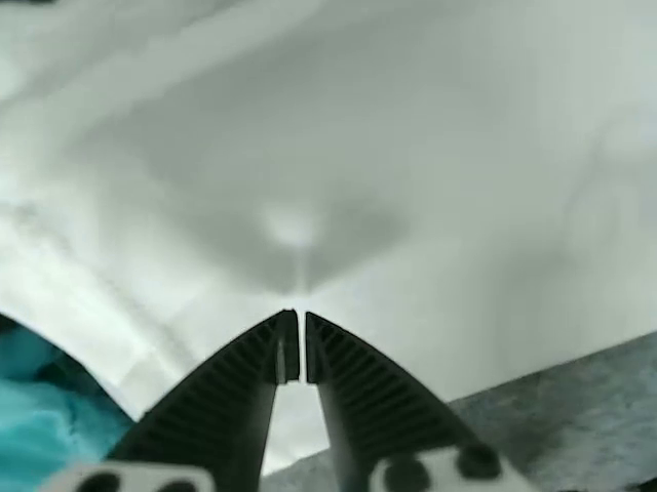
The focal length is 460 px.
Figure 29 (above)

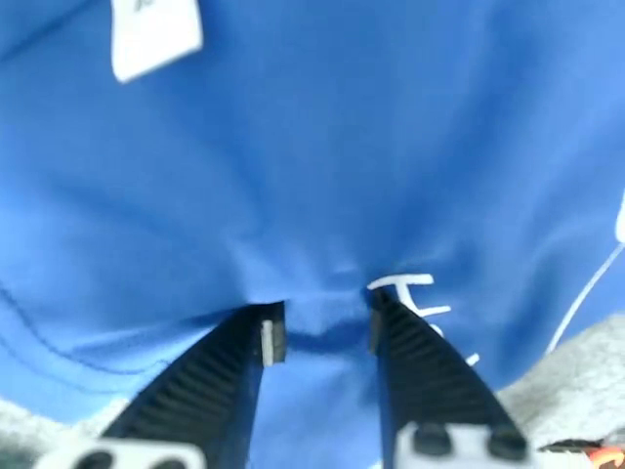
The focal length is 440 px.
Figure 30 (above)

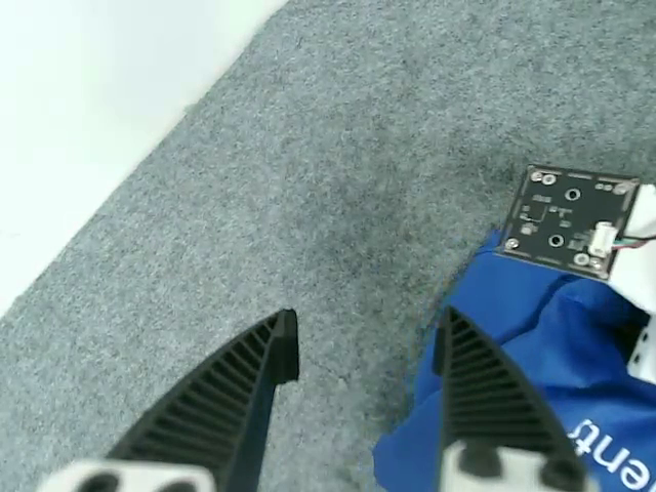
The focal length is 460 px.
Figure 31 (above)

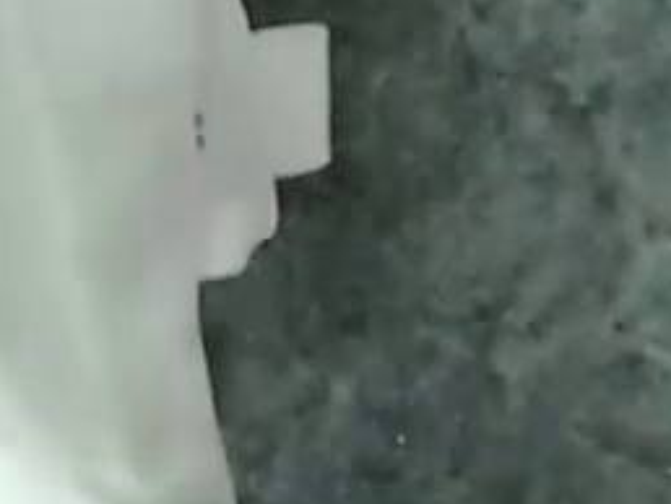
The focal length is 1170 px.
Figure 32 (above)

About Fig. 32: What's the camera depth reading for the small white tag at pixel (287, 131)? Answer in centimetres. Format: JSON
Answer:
{"value_cm": 13.1}
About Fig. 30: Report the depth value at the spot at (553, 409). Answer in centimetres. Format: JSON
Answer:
{"value_cm": 20.4}
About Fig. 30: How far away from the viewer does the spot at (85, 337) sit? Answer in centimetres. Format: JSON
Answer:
{"value_cm": 11.2}
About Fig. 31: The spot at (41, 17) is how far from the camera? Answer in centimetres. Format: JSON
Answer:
{"value_cm": 27.4}
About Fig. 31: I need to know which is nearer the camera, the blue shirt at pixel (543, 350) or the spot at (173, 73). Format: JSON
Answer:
{"value": "blue shirt at pixel (543, 350)"}
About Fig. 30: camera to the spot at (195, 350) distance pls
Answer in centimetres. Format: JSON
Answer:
{"value_cm": 10.2}
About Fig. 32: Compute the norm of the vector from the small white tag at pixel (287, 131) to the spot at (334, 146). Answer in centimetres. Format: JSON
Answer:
{"value_cm": 0.7}
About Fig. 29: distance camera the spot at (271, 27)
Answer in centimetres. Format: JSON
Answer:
{"value_cm": 9.6}
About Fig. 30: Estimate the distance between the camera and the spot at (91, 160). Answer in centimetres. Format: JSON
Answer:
{"value_cm": 9.0}
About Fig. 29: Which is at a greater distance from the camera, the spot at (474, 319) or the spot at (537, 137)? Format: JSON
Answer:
{"value": "spot at (474, 319)"}
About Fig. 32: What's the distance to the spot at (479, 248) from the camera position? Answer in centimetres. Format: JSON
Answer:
{"value_cm": 14.0}
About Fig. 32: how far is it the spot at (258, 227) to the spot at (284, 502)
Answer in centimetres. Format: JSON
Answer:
{"value_cm": 4.0}
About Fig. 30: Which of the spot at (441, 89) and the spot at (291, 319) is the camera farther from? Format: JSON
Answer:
{"value": "spot at (291, 319)"}
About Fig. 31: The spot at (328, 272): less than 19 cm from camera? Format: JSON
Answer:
{"value": false}
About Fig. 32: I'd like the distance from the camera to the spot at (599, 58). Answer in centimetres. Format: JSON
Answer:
{"value_cm": 13.3}
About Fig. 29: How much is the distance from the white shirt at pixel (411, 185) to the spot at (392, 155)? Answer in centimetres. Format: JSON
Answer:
{"value_cm": 1.0}
